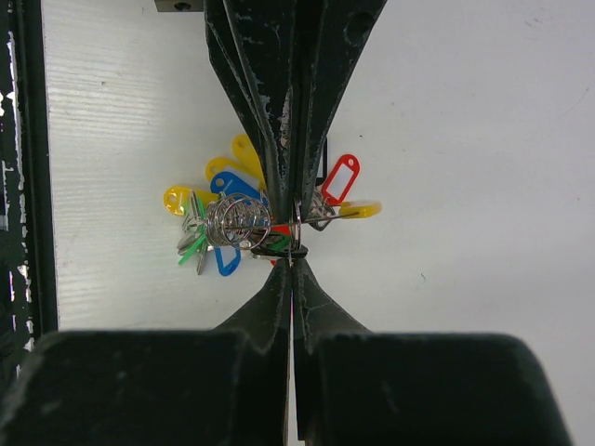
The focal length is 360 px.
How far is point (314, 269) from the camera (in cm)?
30.8
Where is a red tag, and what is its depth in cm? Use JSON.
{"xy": [344, 174], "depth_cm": 31.2}
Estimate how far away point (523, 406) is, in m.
0.03
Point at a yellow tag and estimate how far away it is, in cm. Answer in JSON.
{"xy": [177, 195], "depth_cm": 25.9}
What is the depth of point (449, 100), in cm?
35.0
